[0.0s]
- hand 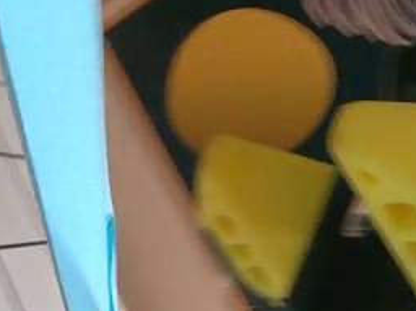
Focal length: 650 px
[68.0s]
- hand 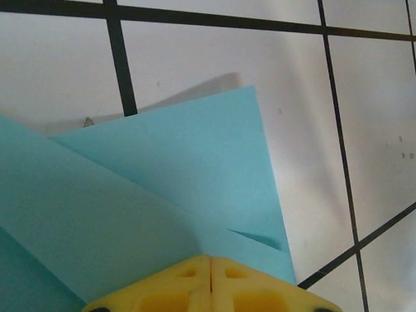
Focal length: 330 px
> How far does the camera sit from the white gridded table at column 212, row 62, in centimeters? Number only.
10.4
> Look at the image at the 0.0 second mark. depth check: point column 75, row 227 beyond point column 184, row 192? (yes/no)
No.
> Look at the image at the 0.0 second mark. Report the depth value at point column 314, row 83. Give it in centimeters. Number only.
73.4
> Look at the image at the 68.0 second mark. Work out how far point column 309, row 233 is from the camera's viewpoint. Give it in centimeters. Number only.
13.1
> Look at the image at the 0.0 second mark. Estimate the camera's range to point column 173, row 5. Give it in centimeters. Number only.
77.8
